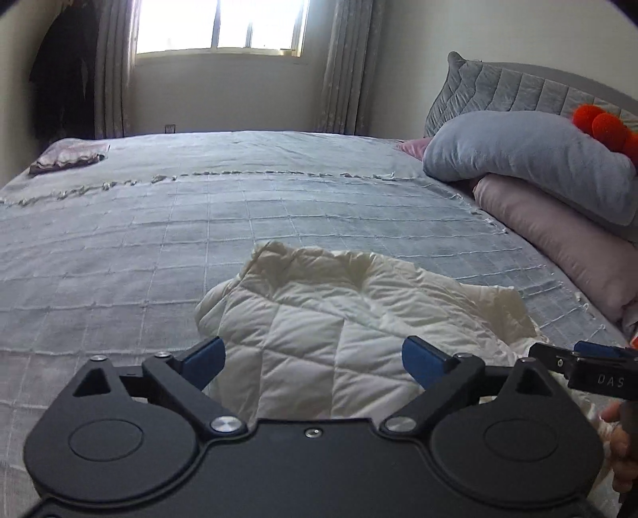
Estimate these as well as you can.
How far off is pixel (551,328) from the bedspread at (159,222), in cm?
I get 68.5cm.

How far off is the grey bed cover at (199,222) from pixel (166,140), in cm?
I get 78.3cm.

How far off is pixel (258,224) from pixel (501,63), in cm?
I get 154.6cm.

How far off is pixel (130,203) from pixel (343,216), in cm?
I get 43.9cm.

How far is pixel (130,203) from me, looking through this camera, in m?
0.512m, roughly.

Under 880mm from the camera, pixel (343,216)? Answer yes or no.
yes

